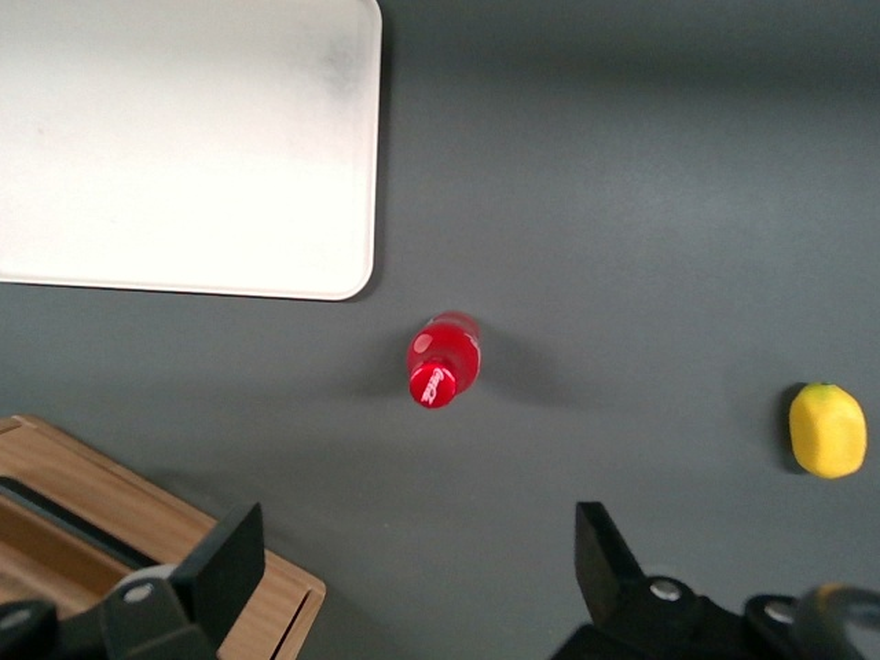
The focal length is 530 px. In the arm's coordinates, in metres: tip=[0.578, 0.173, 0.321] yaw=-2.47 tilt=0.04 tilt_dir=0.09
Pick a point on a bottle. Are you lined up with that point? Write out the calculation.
Bottle: pixel (444, 349)
Where the gripper would land: (440, 397)
Error right in the image ~ 0.001 m
Error up in the image ~ 0.024 m
Image right, in the arm's axes = (cos(yaw), sin(yaw)) = (cos(-2.47), sin(-2.47)) = (-0.783, -0.622)
Image up, in the arm's axes = (-sin(yaw), cos(yaw)) = (0.622, -0.783)
Move = error right * image right + error up * image up = 0.001 * (-0.783, -0.622) + 0.024 * (0.622, -0.783) = (0.014, -0.019) m
Goal = tip + move = (0.578, 0.173) + (0.014, -0.019) = (0.592, 0.154) m
Length of the move = sqrt(0.014**2 + (-0.019)**2) = 0.024 m
Lined up (within 0.02 m)? 0.024 >= 0.02, so no
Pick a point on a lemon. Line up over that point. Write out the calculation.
Lemon: pixel (827, 420)
Where the gripper would land: (440, 397)
Error right in the image ~ 0.306 m
Error up in the image ~ -0.055 m
Image right, in the arm's axes = (cos(yaw), sin(yaw)) = (cos(-2.47), sin(-2.47)) = (-0.783, -0.622)
Image up, in the arm's axes = (-sin(yaw), cos(yaw)) = (0.622, -0.783)
Move = error right * image right + error up * image up = 0.306 * (-0.783, -0.622) + (-0.055) * (0.622, -0.783) = (-0.274, -0.147) m
Goal = tip + move = (0.578, 0.173) + (-0.274, -0.147) = (0.304, 0.026) m
Length of the move = sqrt((-0.274)**2 + (-0.147)**2) = 0.311 m
Lined up to begin with (within 0.02 m)? 0.311 >= 0.02, so no
